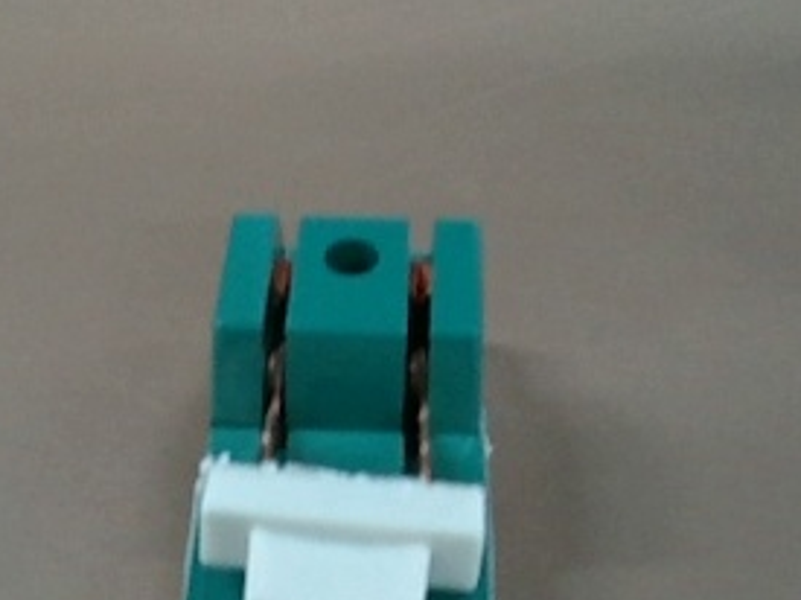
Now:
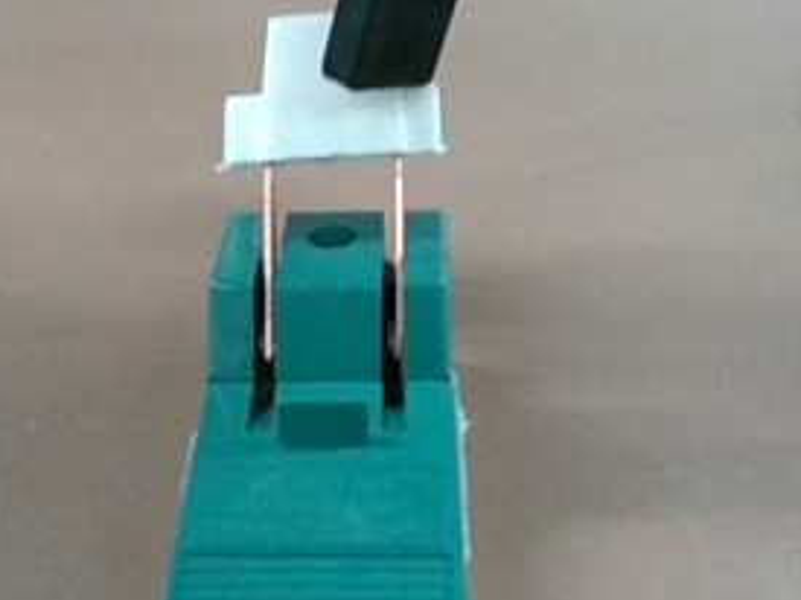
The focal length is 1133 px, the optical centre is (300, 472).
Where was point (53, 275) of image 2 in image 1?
[35, 213]
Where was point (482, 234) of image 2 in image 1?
[504, 168]
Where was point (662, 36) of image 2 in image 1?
out of view
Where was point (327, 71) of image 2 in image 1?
moved
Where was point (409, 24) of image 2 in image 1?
moved
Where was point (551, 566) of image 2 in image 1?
out of view
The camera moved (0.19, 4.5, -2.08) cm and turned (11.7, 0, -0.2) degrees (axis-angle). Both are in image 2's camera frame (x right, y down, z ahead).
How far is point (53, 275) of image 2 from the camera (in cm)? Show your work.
Match in image 1: (35, 213)
Lens distortion: small
With the camera's turn undone = (35, 213) rotated by (-11.7, 0, 0.2) degrees = (42, 448)
Shift in y = 448 - 275 = 173 px
Pixels from centre = 448 - 472 = -24 px
Depth = (focal length * move down - pixels from centre * move ahead) / shift = (1133 * 4.5 - (-24) * (-2.08)) / 173 = (5098.5 - 49.92) / 173 = 5048.58 / 173 = 29.2 cm
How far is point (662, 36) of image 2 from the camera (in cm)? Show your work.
Match in image 1: out of view, so can't triangulate
Depth: about 41.6 cm
